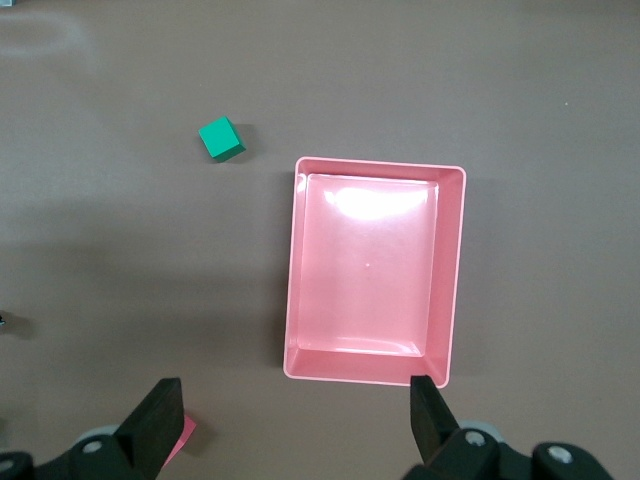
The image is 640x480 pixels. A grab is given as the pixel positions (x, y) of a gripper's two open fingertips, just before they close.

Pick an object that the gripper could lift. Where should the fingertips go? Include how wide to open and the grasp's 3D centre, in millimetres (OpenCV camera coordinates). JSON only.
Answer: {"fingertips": [[206, 151], [244, 130]], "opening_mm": 71, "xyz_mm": [-157, -163, 627]}

